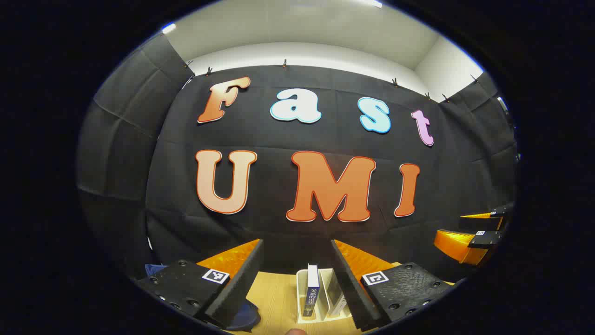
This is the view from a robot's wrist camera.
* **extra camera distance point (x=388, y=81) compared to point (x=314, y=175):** 9.1 centimeters.
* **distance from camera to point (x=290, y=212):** 58.2 centimeters.
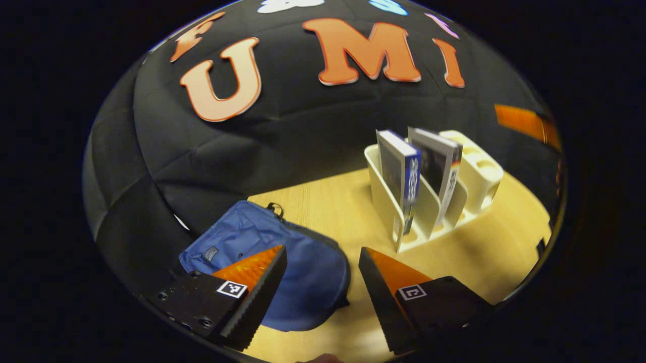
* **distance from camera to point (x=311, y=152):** 58.0 centimeters.
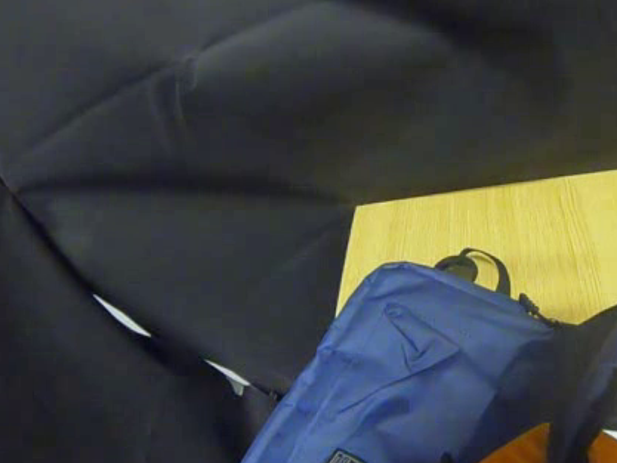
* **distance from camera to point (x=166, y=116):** 49.2 centimeters.
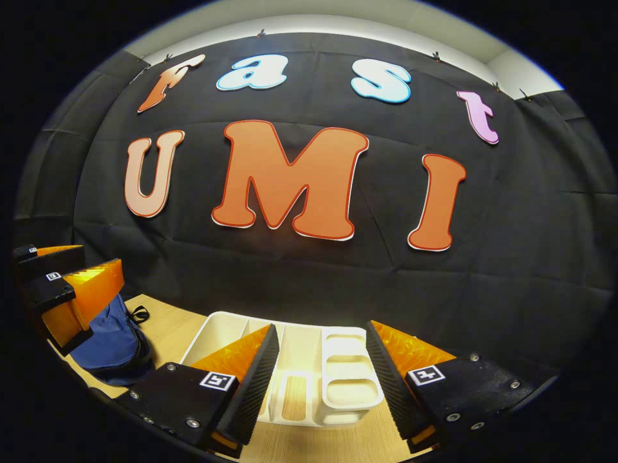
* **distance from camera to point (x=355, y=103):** 46.2 centimeters.
